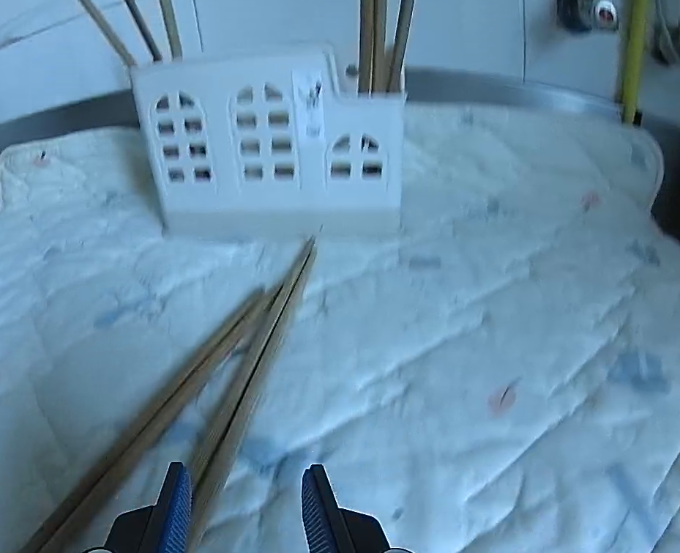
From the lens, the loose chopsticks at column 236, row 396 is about 19.7 centimetres away.
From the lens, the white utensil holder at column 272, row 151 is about 30.6 centimetres away.
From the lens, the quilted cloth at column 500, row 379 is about 21.1 centimetres away.
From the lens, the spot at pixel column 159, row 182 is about 32.6 centimetres away.
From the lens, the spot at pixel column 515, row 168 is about 42.3 centimetres away.
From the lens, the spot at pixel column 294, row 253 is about 31.5 centimetres away.
